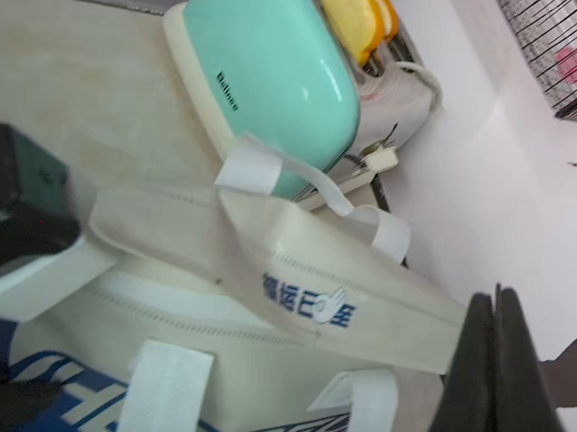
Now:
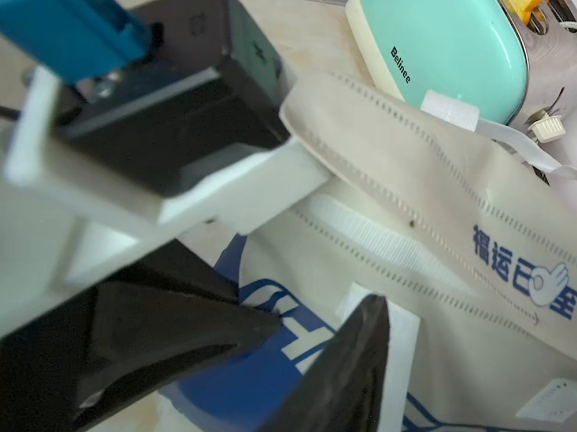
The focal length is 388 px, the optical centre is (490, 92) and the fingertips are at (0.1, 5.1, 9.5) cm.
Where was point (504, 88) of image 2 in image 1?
[336, 126]
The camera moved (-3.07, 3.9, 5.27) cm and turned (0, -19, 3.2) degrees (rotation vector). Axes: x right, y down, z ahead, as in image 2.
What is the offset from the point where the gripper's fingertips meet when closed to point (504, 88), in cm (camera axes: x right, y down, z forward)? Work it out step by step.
Match in image 1: (336, 126)
Lens distortion: small, but non-square pixels can throw off triangulation
Depth by eye ~ 35.2 cm
Right of the camera = (x - centre x) * depth / focal length = (504 - 490) * 35.2 / 388 = 1.3 cm
Down from the camera = (y - centre y) * depth / focal length = (88 - 92) * 35.2 / 388 = -0.4 cm
From the fingertips = (right, down, depth) - fingertips = (1.3, -0.4, 35.2) - (0.1, 5.1, 9.5) = (1.2, -5.5, 25.7) cm
Between the fingers? no
